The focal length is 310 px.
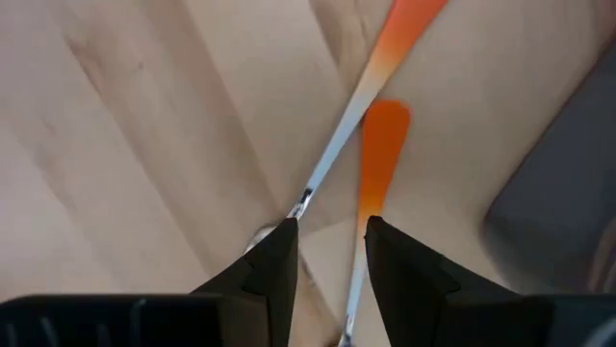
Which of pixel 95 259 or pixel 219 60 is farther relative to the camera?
pixel 95 259

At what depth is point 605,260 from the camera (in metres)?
0.13

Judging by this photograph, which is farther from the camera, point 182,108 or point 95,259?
point 95,259

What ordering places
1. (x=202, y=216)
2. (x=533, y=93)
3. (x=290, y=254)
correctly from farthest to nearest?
(x=202, y=216) → (x=533, y=93) → (x=290, y=254)

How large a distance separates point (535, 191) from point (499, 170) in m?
0.02

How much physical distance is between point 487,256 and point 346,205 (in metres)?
0.06

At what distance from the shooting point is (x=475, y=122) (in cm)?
11.6

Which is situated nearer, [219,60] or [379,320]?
[219,60]

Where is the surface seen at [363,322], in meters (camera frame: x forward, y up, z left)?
(0.145, -0.069, -0.027)

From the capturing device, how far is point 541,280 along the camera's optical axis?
5.18 inches

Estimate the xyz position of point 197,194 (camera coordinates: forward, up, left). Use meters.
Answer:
(0.133, -0.008, 0.046)

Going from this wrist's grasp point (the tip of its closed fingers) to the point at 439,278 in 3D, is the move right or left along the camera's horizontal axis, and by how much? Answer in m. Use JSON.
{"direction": "right", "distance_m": 0.017}

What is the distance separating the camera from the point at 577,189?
118mm

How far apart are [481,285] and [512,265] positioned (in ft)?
0.29

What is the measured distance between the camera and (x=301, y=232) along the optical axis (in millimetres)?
134

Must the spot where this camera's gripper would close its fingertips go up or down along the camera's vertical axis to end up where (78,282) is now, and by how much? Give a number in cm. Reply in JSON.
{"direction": "down", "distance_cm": 3.4}

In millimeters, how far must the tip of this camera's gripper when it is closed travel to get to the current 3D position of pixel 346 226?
23

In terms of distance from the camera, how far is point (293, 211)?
13.1 centimetres

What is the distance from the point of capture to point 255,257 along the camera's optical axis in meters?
0.07

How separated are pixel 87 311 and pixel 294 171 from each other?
9.5cm

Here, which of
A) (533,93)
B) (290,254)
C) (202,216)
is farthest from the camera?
(202,216)

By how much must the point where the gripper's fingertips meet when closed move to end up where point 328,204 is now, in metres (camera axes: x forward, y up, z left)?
(0.020, 0.006, 0.001)

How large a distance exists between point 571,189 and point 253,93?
0.13 m

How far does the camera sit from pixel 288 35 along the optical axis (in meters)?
0.11

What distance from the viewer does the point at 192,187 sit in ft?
0.43

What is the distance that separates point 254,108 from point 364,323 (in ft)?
0.36

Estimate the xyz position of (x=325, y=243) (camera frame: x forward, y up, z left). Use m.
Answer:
(0.134, -0.029, -0.008)
